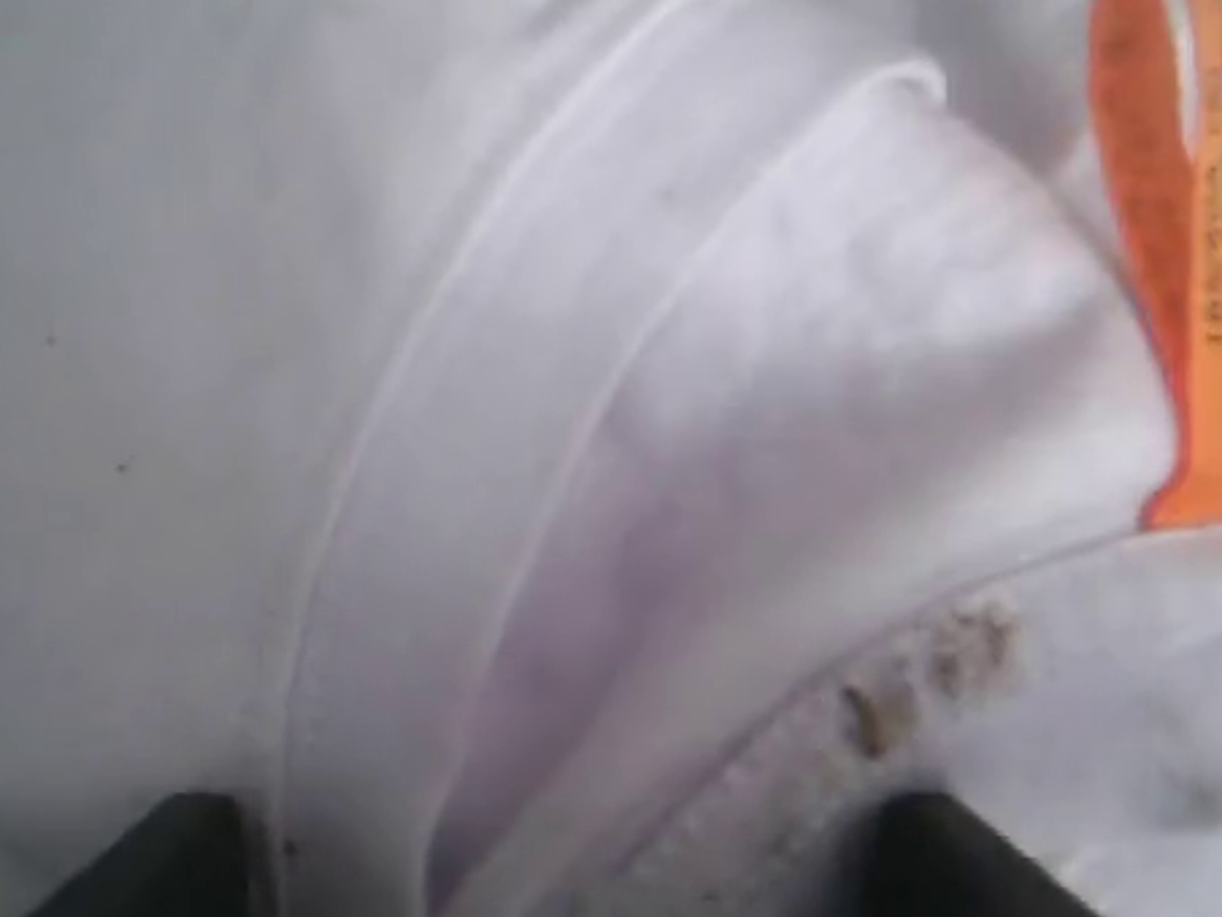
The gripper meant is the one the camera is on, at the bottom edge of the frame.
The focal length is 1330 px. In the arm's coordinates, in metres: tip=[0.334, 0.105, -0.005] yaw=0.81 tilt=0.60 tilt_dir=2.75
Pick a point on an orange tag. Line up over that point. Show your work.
Orange tag: at (1185, 250)
Spot straight below the gripper: (552, 878)
Error right in the image ≈ 0.054 m
Error up in the image ≈ 0.053 m
Image right, in the arm's axes = (cos(yaw), sin(yaw)) = (cos(0.81), sin(0.81)) = (0.689, 0.724)
Image up, in the arm's axes = (-sin(yaw), cos(yaw)) = (-0.724, 0.689)
Move = error right · image right + error up · image up = 0.054 · (0.689, 0.724) + 0.053 · (-0.724, 0.689) = (-0.001, 0.076) m
Target = tip + move = (0.334, 0.105) + (-0.001, 0.076) = (0.333, 0.181) m
Length of the move = √((-0.001)² + 0.076²) = 0.076 m
Lined up before the move (within 0.02 m)? 0.076 ≥ 0.02, so no
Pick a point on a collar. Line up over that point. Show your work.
Collar: at (644, 739)
Spot straight below the gripper: (552, 878)
Error right in the image ≈ 0.009 m
Error up in the image ≈ 0.012 m
Image right, in the arm's axes = (cos(yaw), sin(yaw)) = (cos(0.81), sin(0.81)) = (0.689, 0.724)
Image up, in the arm's axes = (-sin(yaw), cos(yaw)) = (-0.724, 0.689)
Move = error right · image right + error up · image up = 0.009 · (0.689, 0.724) + 0.012 · (-0.724, 0.689) = (-0.002, 0.015) m
Target = tip + move = (0.334, 0.105) + (-0.002, 0.015) = (0.332, 0.120) m
Length of the move = √((-0.002)² + 0.015²) = 0.015 m
Lined up before the move (within 0.02 m)? 0.015 < 0.02, so yes
